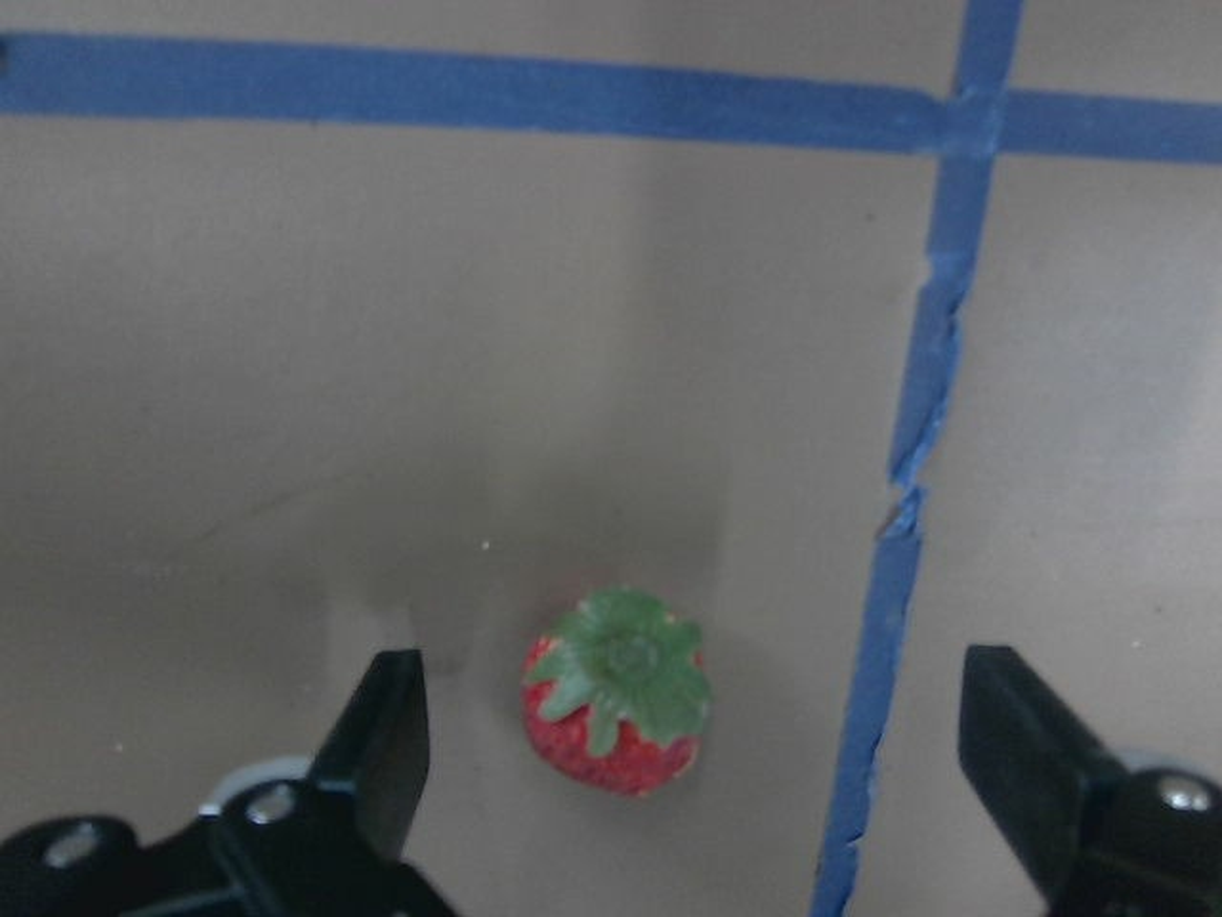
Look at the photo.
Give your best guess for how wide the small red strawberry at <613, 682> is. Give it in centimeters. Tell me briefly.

It measures about 3 cm.

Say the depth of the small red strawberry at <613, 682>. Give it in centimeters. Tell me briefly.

The small red strawberry at <613, 682> sits about 13 cm away.

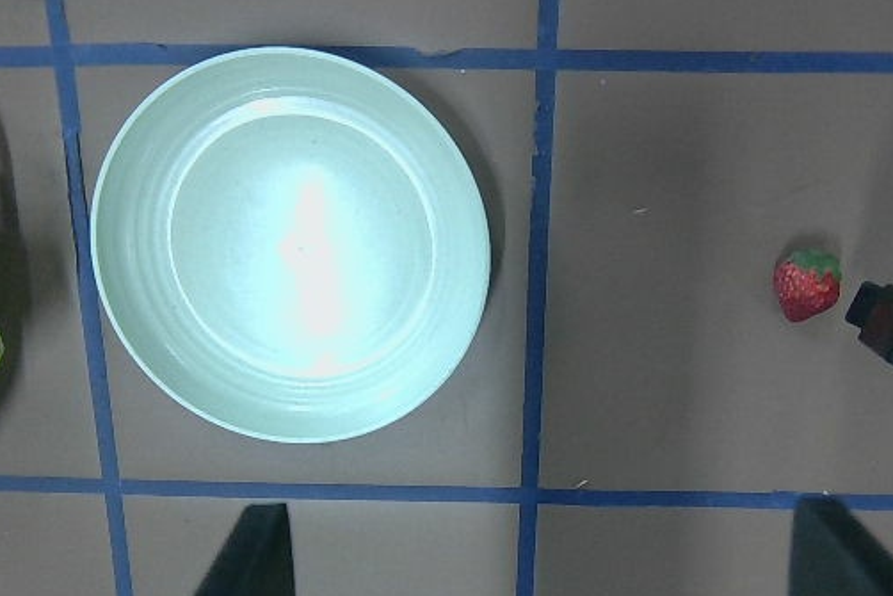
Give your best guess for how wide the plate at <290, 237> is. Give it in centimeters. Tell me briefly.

It measures about 20 cm.

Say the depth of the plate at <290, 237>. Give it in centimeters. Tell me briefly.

The plate at <290, 237> sits about 43 cm away.

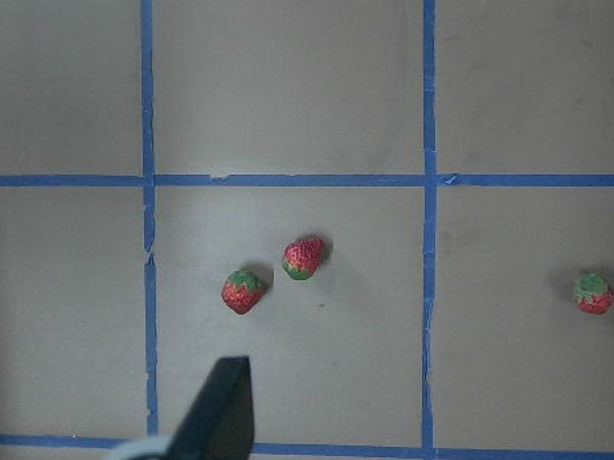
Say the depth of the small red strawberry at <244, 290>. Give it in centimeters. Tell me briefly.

The small red strawberry at <244, 290> sits about 51 cm away.

